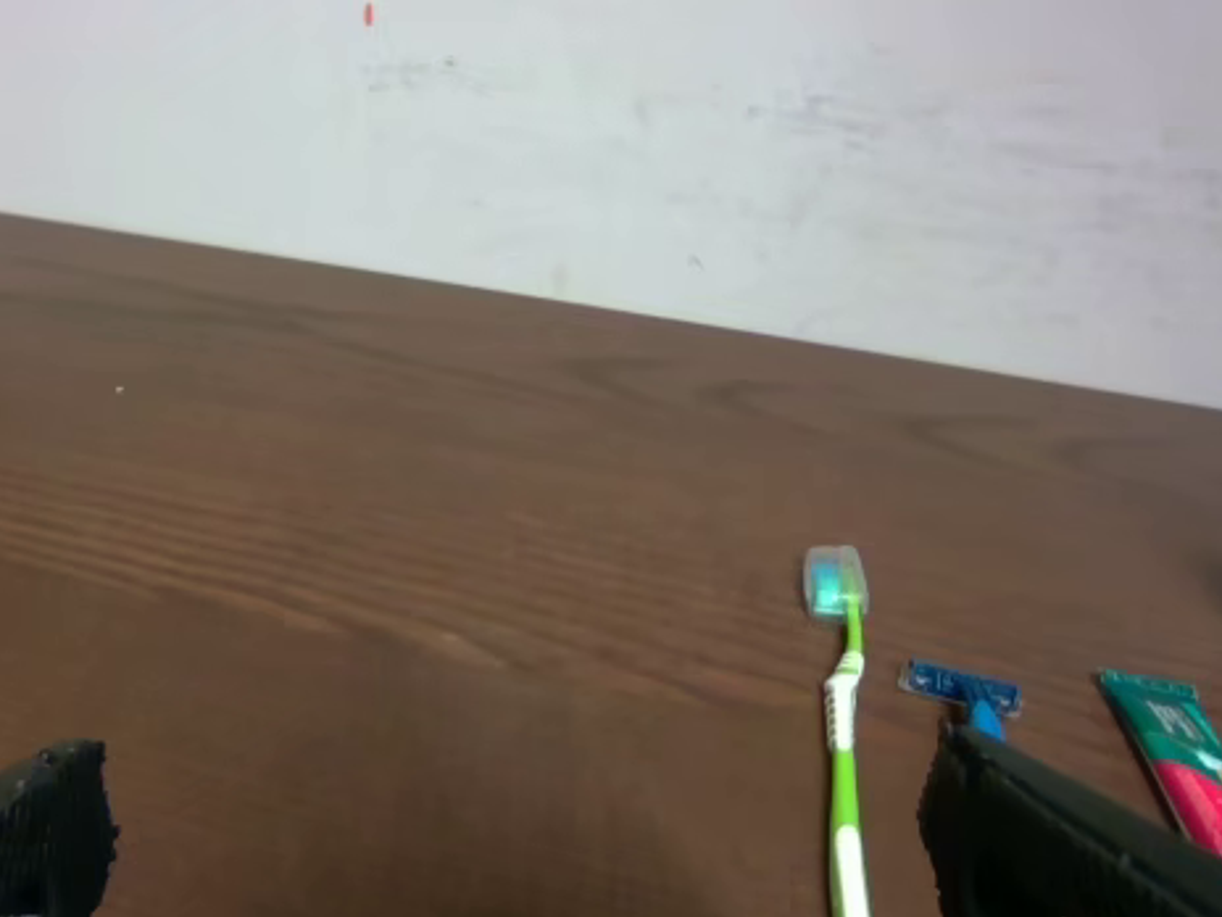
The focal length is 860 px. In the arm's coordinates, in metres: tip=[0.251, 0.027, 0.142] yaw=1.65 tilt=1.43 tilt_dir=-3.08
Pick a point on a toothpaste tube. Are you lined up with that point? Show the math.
Toothpaste tube: at (1160, 712)
Where the gripper would land, going straight down: below the image
Error right in the image ~ 0.264 m
Error up in the image ~ 0.152 m
Image right, in the arm's axes = (cos(yaw), sin(yaw)) = (cos(1.65), sin(1.65)) = (-0.079, 0.997)
Image up, in the arm's axes = (-sin(yaw), cos(yaw)) = (-0.997, -0.079)
Move = error right * image right + error up * image up = 0.264 * (-0.079, 0.997) + 0.152 * (-0.997, -0.079) = (-0.172, 0.251) m
New position = tip + move = (0.251, 0.027) + (-0.172, 0.251) = (0.079, 0.278) m
Length of the move = sqrt((-0.172)**2 + 0.251**2) = 0.304 m
Lined up (within 0.02 m)? 0.304 >= 0.02, so no
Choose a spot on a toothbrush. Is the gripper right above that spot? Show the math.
Toothbrush: at (838, 591)
Where the gripper would land, going straight down: below the image
Error right in the image ~ 0.159 m
Error up in the image ~ 0.208 m
Image right, in the arm's axes = (cos(yaw), sin(yaw)) = (cos(1.65), sin(1.65)) = (-0.079, 0.997)
Image up, in the arm's axes = (-sin(yaw), cos(yaw)) = (-0.997, -0.079)
Move = error right * image right + error up * image up = 0.159 * (-0.079, 0.997) + 0.208 * (-0.997, -0.079) = (-0.220, 0.142) m
New position = tip + move = (0.251, 0.027) + (-0.220, 0.142) = (0.031, 0.169) m
Length of the move = sqrt((-0.220)**2 + 0.142**2) = 0.262 m
Lined up (within 0.02 m)? 0.262 >= 0.02, so no
